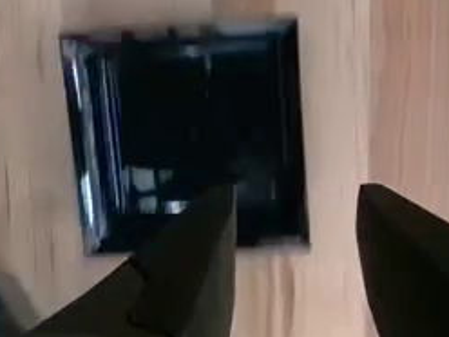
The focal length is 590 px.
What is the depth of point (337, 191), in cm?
17.4
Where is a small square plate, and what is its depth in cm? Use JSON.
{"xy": [187, 133], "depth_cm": 17.1}
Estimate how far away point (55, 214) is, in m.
0.18
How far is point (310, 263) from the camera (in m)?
0.18
